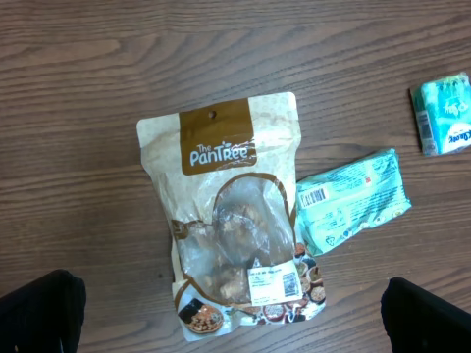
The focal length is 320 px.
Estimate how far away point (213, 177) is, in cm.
29.1
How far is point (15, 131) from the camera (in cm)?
30.3
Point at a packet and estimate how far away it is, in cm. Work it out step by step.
Pixel: (218, 148)
Edge pixels: (213, 105), (254, 324)
Apparent span = sqrt((254 - 213)^2 + (324 - 105)^2) = 223 px
Real span: about 21.4 cm
Distance from the camera = focal length * real span / apparent span = 320 * 21.4 / 223 = 30.7 cm
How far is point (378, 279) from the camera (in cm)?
35.5
